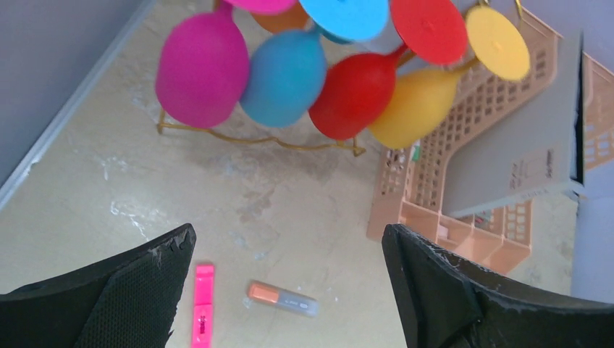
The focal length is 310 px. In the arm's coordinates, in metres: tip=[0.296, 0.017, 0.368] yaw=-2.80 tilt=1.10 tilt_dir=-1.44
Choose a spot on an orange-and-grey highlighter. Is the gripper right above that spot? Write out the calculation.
Orange-and-grey highlighter: pixel (267, 293)
Going straight down, the gripper lands at: (214, 243)
Error right in the image ≈ 0.080 m
Error up in the image ≈ -0.075 m
Image right, in the arm's axes = (cos(yaw), sin(yaw)) = (cos(-2.80), sin(-2.80)) = (-0.942, -0.335)
Image up, in the arm's axes = (-sin(yaw), cos(yaw)) = (0.335, -0.942)
Move = error right × image right + error up × image up = 0.080 × (-0.942, -0.335) + (-0.075) × (0.335, -0.942) = (-0.100, 0.044) m
Target = tip + move = (0.296, 0.017) + (-0.100, 0.044) = (0.196, 0.061) m
Distance to move = √((-0.100)² + 0.044²) = 0.109 m
Lined up (within 0.02 m)? 0.109 ≥ 0.02, so no
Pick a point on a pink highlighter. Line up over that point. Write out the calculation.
Pink highlighter: pixel (205, 270)
Going straight down, the gripper lands at: (214, 243)
Error right in the image ≈ -0.012 m
Error up in the image ≈ -0.038 m
Image right, in the arm's axes = (cos(yaw), sin(yaw)) = (cos(-2.80), sin(-2.80)) = (-0.942, -0.335)
Image up, in the arm's axes = (-sin(yaw), cos(yaw)) = (0.335, -0.942)
Move = error right × image right + error up × image up = -0.012 × (-0.942, -0.335) + (-0.038) × (0.335, -0.942) = (-0.001, 0.040) m
Target = tip + move = (0.296, 0.017) + (-0.001, 0.040) = (0.295, 0.057) m
Distance to move = √((-0.001)² + 0.040²) = 0.040 m
Lined up before moving (within 0.02 m)? 0.040 ≥ 0.02, so no
